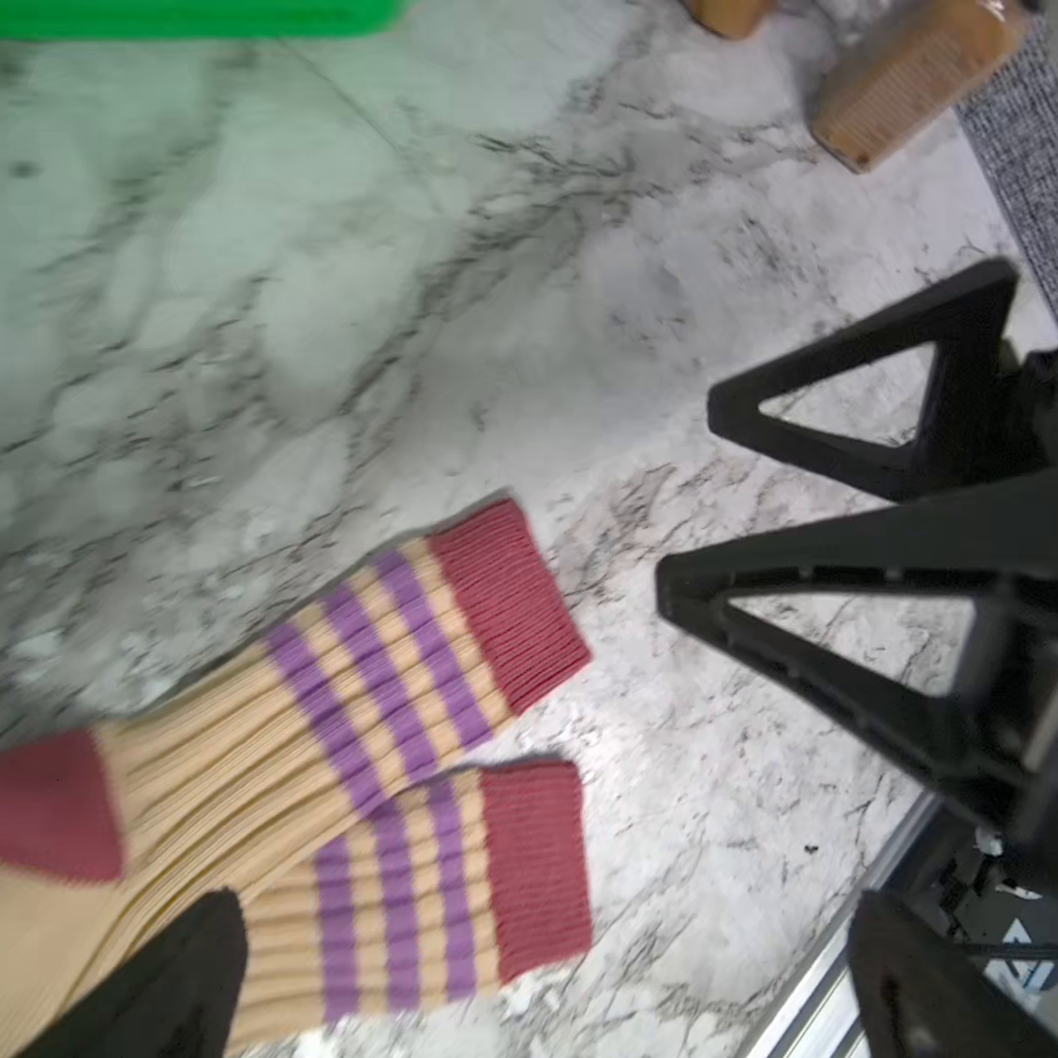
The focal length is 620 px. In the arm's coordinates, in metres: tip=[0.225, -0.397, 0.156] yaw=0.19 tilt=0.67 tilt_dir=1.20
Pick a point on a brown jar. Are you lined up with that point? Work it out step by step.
Brown jar: pixel (896, 87)
Going straight down, the gripper lands at: (384, 750)
Error right in the picture ≈ 0.222 m
Error up in the picture ≈ 0.275 m
Picture right, in the arm's axes = (cos(yaw), sin(yaw)) = (cos(0.19), sin(0.19)) = (0.982, 0.189)
Picture up, in the arm's axes = (-sin(yaw), cos(yaw)) = (-0.189, 0.982)
Move = error right × picture right + error up × picture up = 0.222 × (0.982, 0.189) + 0.275 × (-0.189, 0.982) = (0.166, 0.312) m
Goal = tip + move = (0.225, -0.397) + (0.166, 0.312) = (0.391, -0.085) m
Distance to move = √(0.166² + 0.312²) = 0.353 m
Lined up (within 0.02 m)? 0.353 ≥ 0.02, so no
